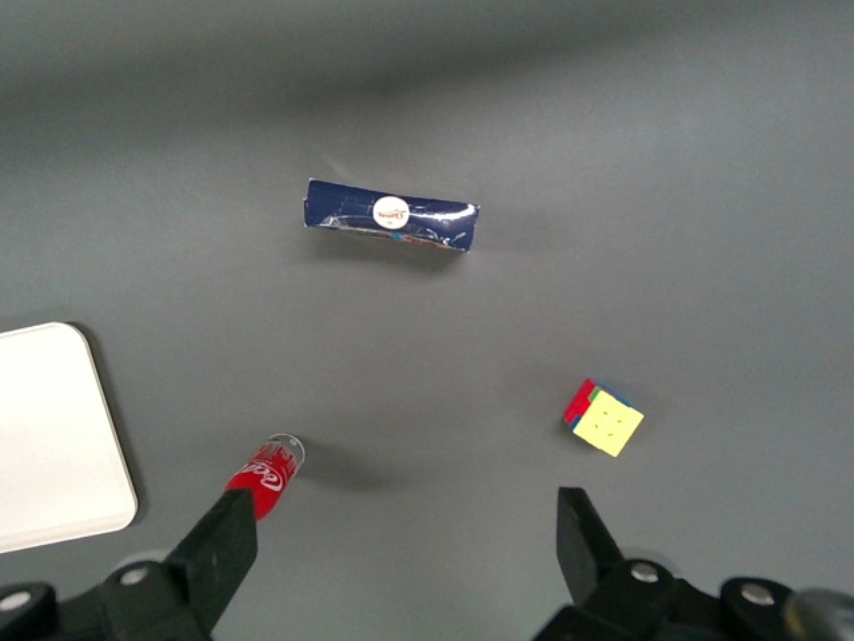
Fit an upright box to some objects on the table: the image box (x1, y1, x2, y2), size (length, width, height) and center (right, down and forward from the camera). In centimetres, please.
1. colorful puzzle cube: [563, 379, 643, 457], [6.6, 5.8, 5.8], [19.2, 10.4, 57.6] cm

